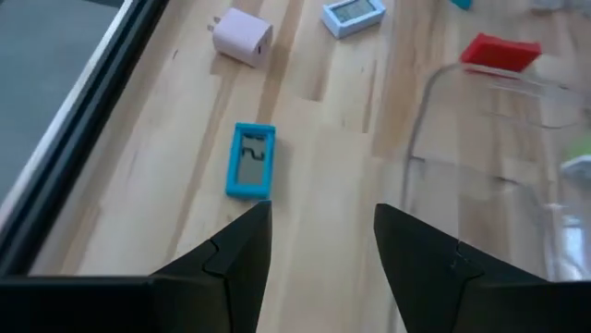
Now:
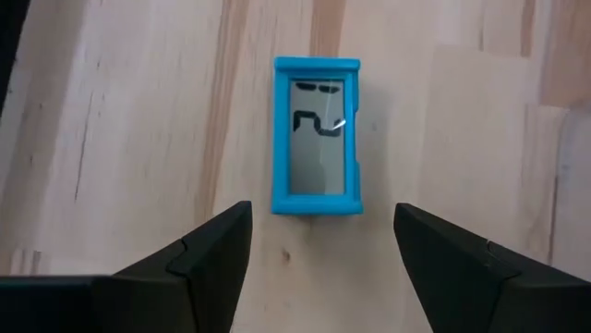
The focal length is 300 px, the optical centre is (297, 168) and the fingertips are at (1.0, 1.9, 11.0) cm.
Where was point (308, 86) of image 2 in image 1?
[250, 136]
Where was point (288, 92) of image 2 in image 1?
[240, 138]
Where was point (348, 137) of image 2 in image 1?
[266, 161]
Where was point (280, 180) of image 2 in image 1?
[231, 177]
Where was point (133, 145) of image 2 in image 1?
[161, 161]
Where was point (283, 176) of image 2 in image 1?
[233, 175]
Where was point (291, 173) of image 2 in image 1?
[237, 174]
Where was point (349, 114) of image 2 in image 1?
[268, 151]
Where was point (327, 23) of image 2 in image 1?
[266, 109]
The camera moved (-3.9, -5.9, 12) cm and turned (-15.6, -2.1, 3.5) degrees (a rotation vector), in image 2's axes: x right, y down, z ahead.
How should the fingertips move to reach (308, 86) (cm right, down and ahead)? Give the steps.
Match in image 1: (250, 136)
Lens distortion: small
Corrected for the turn = (250, 136) rotated by (15.6, 2.1, -3.5) degrees = (254, 52)
Disparity in x = 254 - 308 = -54 px
Pixels from centre = 254 - 297 = -43 px
Depth = (focal length * move right - pixels from centre * move ahead) / disparity = (300 * (-3.9) - (-43) * 12) / (-54) = (-1170 - (-516)) / (-54) = -654 / (-54) = 12.1 cm
Right of the camera = (x - centre x) * depth / focal length = (308 - 297) * 12.1 / 300 = 0.4 cm
Down from the camera = (y - centre y) * depth / focal length = (86 - 168) * 12.1 / 300 = -3.3 cm
From the fingertips = (right, down, depth) - fingertips = (0.4, -3.3, 12.1) - (1.0, 1.9, 11.0) = (-0.6, -5.2, 1.1) cm
Would the fingertips close on that exact spot? no
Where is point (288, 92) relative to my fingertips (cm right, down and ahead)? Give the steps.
Match in image 1: (240, 138)
Lens distortion: small
Corrected for the turn = (240, 138) rotated by (15.6, 2.1, -3.5) degrees = (244, 55)
Disparity in x = 244 - 288 = -44 px
Pixels from centre = 244 - 297 = -53 px
Depth = (focal length * move right - pixels from centre * move ahead) / disparity = (300 * (-3.9) - (-53) * 12) / (-44) = (-1170 - (-636)) / (-44) = -534 / (-44) = 12.1 cm
Right of the camera = (x - centre x) * depth / focal length = (288 - 297) * 12.1 / 300 = -0.4 cm
Down from the camera = (y - centre y) * depth / focal length = (92 - 168) * 12.1 / 300 = -3.1 cm
From the fingertips = (right, down, depth) - fingertips = (-0.4, -3.1, 12.1) - (1.0, 1.9, 11.0) = (-1.4, -5.0, 1.1) cm
Would the fingertips close on that exact spot? no
